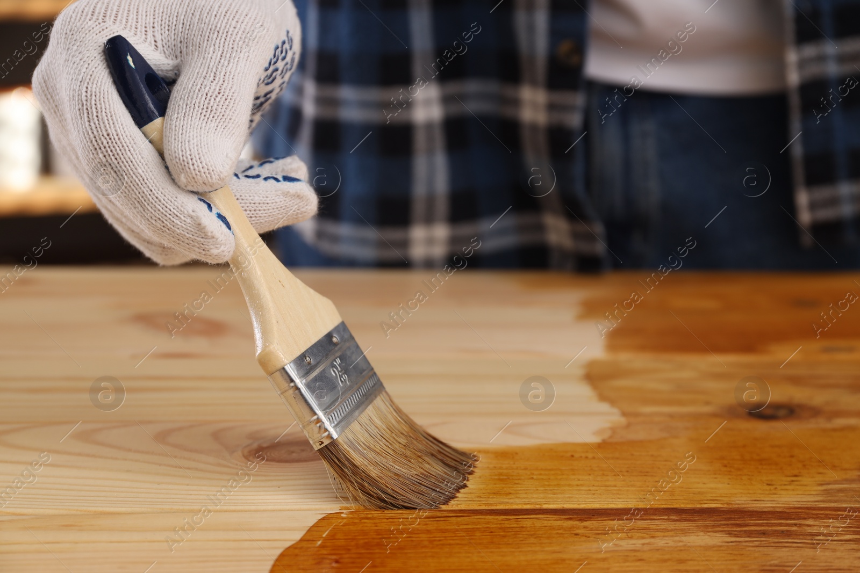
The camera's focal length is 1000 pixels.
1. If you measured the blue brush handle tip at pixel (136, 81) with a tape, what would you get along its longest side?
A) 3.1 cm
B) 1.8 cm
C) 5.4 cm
A) 3.1 cm
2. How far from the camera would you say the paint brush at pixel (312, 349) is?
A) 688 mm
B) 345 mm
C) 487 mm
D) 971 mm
B) 345 mm
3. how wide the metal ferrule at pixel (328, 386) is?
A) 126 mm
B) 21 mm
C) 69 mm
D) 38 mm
D) 38 mm
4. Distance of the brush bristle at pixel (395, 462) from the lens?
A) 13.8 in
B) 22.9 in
A) 13.8 in
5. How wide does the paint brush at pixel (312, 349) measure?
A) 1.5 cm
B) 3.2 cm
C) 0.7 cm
B) 3.2 cm
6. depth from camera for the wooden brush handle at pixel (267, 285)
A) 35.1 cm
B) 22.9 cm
A) 35.1 cm
